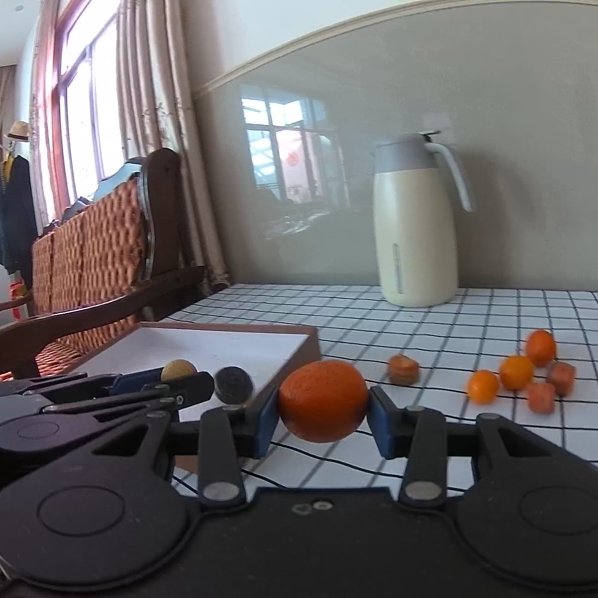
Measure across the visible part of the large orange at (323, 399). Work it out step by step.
True size ≈ 3.2 cm
Edge pixels: (323, 361), (323, 442)
Apparent size = 442 − 361 = 81 px
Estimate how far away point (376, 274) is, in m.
0.706
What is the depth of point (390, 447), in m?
0.092
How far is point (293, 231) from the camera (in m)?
0.778
